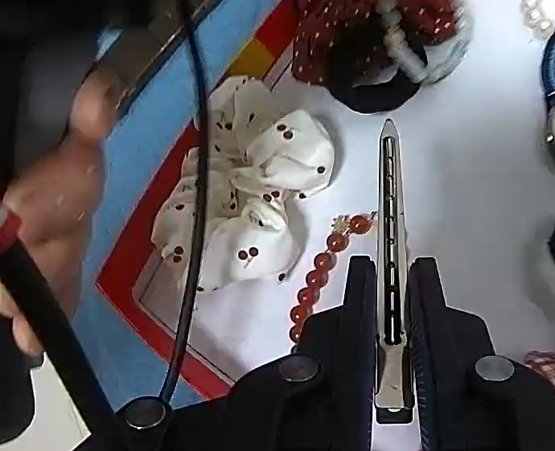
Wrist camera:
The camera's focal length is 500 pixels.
Query: Tell me the distance between the camera and the surface at (x=480, y=197). Give it in centimeters. Reply in plain English.
Result: About 18 cm.
Query: How far away from the viewer does the metal hair clip sit (centimeters)? Reply in plain English.
Result: Around 13 cm.
Query: distance camera the surface at (x=459, y=278)
Give it in centimeters. Reply in plain English.
Result: The camera is 17 cm from the surface at (x=459, y=278).
